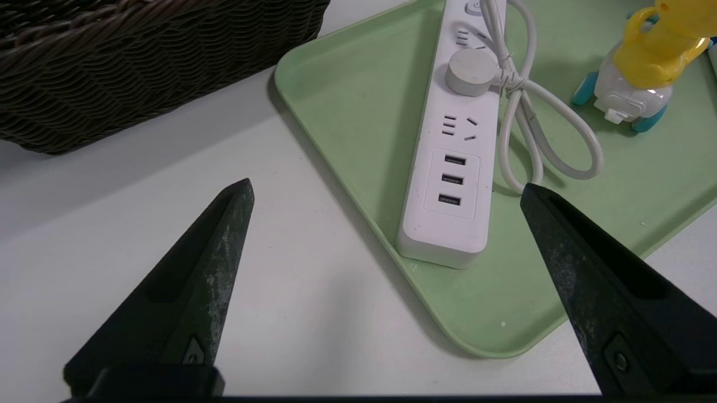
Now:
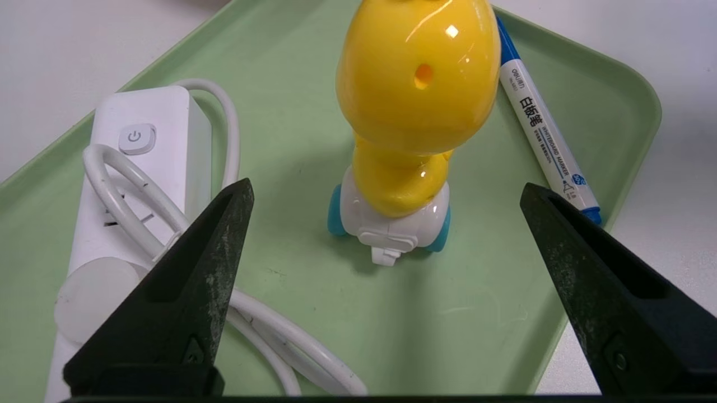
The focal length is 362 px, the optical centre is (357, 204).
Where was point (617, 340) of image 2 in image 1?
on the gripper
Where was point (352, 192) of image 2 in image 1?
[612, 70]
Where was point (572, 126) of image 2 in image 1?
out of view
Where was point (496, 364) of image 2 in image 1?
[666, 204]
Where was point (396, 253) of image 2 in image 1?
[626, 115]
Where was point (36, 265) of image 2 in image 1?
[383, 64]
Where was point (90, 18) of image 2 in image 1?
out of view
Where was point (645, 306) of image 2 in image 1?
on the gripper
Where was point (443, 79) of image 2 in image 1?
out of view
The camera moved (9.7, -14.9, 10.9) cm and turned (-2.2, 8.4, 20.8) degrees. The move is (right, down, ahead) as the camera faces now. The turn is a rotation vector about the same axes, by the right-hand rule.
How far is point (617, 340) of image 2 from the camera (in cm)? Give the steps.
In image 1: it moves with the camera, so can't triangulate
Depth by eye ≈ 7.5 cm
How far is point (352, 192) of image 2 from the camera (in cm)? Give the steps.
In image 1: (612, 70)
Lens distortion: small
With the camera's turn undone = (612, 70) rotated by (2.2, -8.4, -20.8) degrees = (484, -4)
Disparity in y = -4 - 192 = -196 px
Pixels from centre = -4 - 204 = -208 px
Depth = (focal length * move down - pixels from centre * move ahead) / disparity = (362 * (-14.9) - (-208) * 10.9) / (-196) = (-5393.8 - (-2267.2)) / (-196) = -3126.6 / (-196) = 16.0 cm
